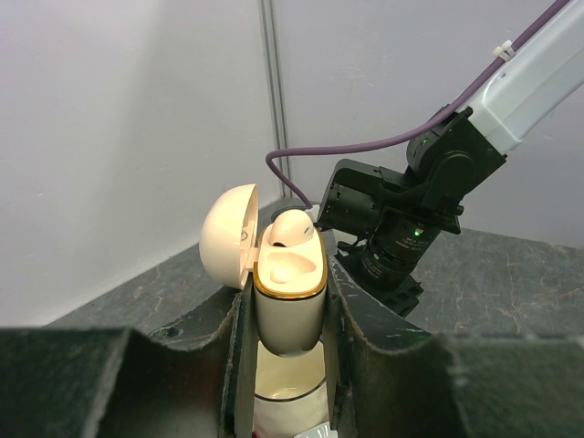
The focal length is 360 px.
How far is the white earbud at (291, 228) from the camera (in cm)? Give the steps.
Actual span ≈ 1.4 cm
Opposite edges: (272, 228), (313, 228)
Apparent span = 313 - 272 = 41 px
Distance from the camera = focal length · actual span / apparent span = 360 · 1.4 / 41 = 12.3 cm
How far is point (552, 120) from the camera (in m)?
0.621
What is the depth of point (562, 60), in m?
0.266
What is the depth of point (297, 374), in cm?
38.8
